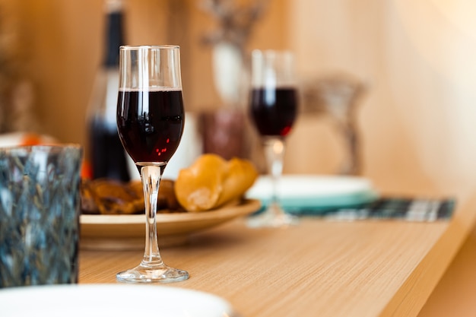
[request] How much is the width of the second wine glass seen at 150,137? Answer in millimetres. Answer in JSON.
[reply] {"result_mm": 50}
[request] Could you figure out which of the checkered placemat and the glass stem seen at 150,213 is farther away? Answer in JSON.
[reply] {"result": "checkered placemat"}
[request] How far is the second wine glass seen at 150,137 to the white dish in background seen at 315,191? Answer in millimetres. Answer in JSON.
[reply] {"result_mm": 475}
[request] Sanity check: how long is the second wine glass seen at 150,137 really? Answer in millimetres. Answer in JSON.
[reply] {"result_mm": 199}
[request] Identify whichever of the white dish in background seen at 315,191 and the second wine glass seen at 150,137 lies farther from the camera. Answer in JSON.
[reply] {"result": "white dish in background"}
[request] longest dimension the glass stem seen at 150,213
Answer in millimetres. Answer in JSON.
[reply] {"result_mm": 88}
